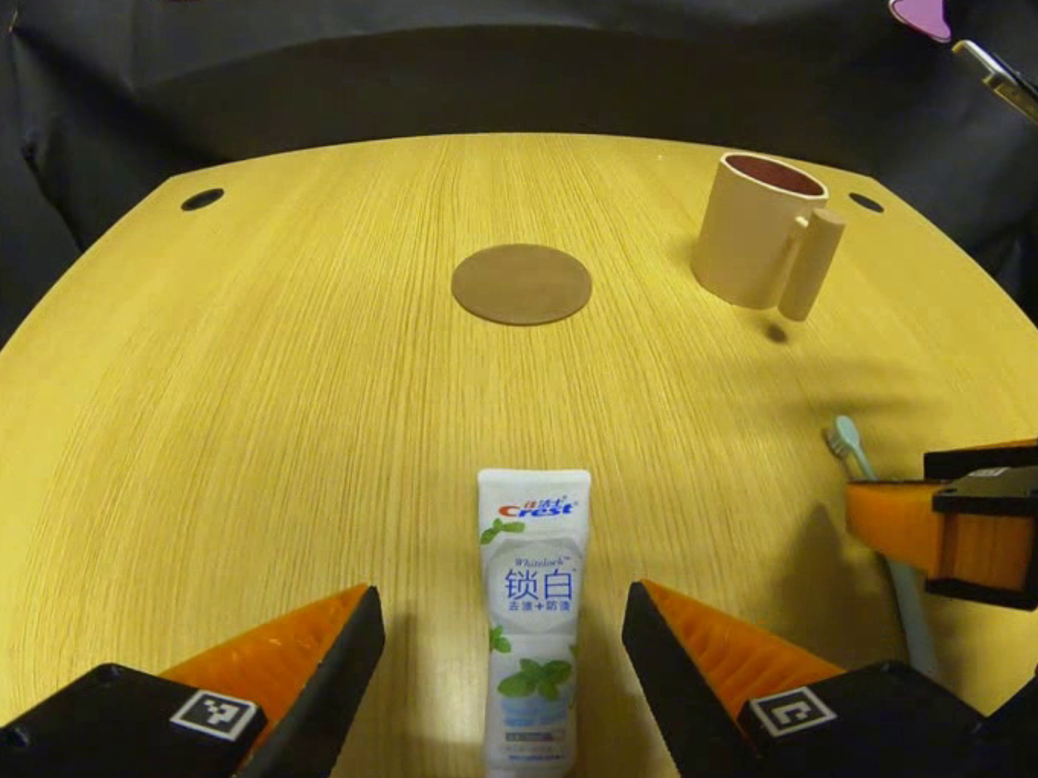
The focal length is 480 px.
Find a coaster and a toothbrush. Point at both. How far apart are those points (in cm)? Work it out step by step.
Coaster: at (523, 282), depth: about 28.1 cm
Toothbrush: at (842, 435), depth: about 19.5 cm
Gap across the image: about 18.3 cm
Depth gap = 28.1 - 19.5 = 8.6 cm
Distance = sqrt(gap across the image^2 + depth gap^2) = sqrt(18.3^2 + 8.6^2) = 20.2 cm
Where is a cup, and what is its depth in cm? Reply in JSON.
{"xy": [767, 241], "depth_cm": 23.4}
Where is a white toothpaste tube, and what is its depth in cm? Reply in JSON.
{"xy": [517, 722], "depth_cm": 11.6}
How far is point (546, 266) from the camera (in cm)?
29.2
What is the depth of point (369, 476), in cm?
19.7
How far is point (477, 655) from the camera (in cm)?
15.0
